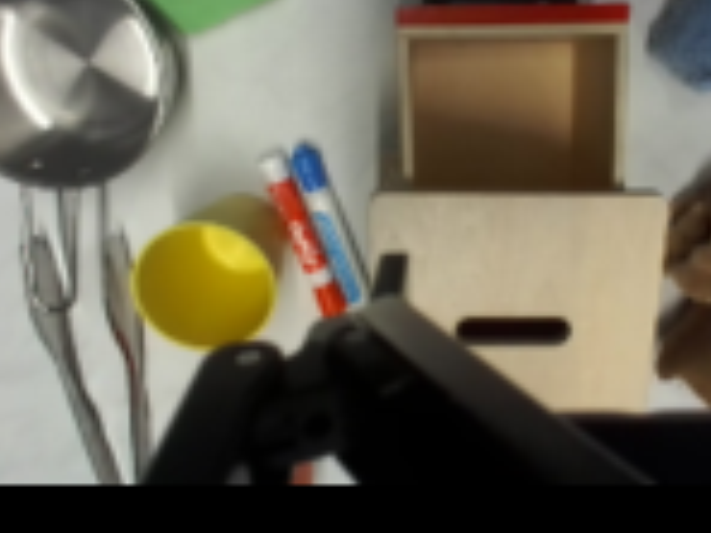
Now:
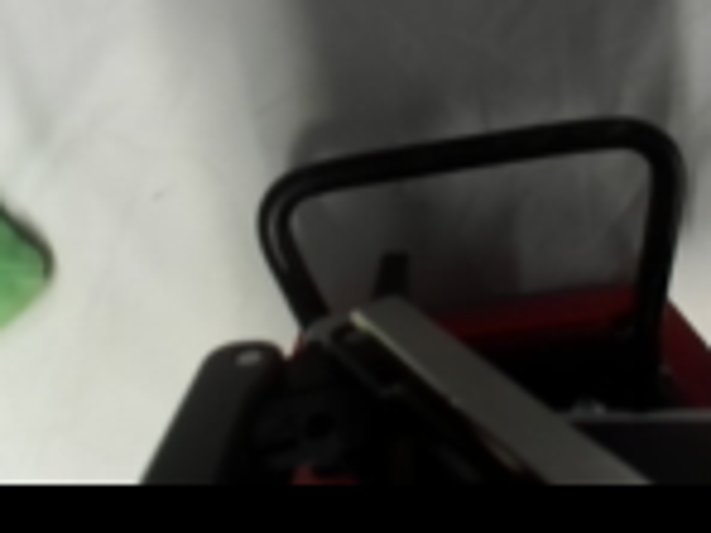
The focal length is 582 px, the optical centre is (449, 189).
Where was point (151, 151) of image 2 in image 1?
out of view
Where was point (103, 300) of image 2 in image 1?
[309, 4]
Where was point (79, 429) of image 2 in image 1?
[274, 81]
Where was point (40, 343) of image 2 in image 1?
[271, 23]
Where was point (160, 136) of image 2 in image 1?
out of view
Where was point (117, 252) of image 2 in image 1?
out of view
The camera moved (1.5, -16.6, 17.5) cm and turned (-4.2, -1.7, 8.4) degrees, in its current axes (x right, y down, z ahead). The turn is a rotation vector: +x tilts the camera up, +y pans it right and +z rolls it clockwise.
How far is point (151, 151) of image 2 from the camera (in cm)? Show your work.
In image 1: out of view, so can't triangulate
Depth ≈ 17.0 cm
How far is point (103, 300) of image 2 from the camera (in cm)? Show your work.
In image 1: (309, 4)
Lens distortion: small
Without the rotation = (309, 4) rotated by (4.2, 1.7, -8.4) degrees = (295, -21)
Shift in y = -21 − 300 = -321 px
Pixels from centre = -21 − 189 = -210 px
Depth = (focal length × move down − pixels from centre × move ahead) ÷ shift = (582 × (-16.6) − (-210) × 17.5) ÷ (-321) = (-9661.2 − (-3675)) ÷ (-321) = -5986.2 ÷ (-321) = 18.6 cm
